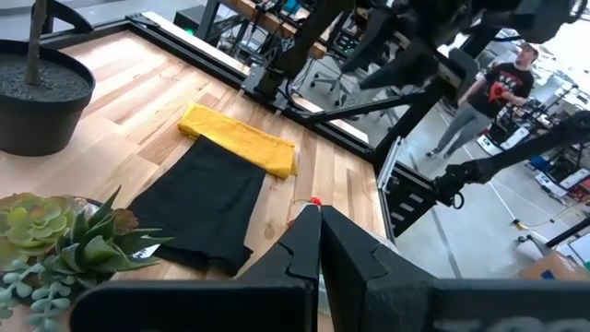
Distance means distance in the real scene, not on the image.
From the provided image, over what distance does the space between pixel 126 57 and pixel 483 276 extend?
2878 mm

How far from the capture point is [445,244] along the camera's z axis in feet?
8.358

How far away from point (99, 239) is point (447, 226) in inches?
120.95

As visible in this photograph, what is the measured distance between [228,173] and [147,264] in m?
0.272

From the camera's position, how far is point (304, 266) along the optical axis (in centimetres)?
6.3

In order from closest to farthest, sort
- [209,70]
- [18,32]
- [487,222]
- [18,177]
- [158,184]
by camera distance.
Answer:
[18,177], [158,184], [209,70], [18,32], [487,222]

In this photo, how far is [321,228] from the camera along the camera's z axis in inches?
3.40

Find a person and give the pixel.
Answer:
[492, 92]

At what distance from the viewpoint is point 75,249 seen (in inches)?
8.88

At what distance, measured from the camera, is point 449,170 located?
0.887 metres

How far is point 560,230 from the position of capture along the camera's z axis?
3707 mm

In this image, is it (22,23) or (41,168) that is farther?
(22,23)

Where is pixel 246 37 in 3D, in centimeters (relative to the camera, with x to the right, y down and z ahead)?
(-46.7, -121.4, 275.9)

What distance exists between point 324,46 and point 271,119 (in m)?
1.157

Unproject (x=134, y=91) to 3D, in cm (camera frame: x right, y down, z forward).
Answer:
(-30.9, -14.5, 56.3)

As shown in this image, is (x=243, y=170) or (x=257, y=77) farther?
(x=257, y=77)

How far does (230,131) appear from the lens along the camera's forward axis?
0.612m

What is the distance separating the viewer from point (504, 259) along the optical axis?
9.398 feet
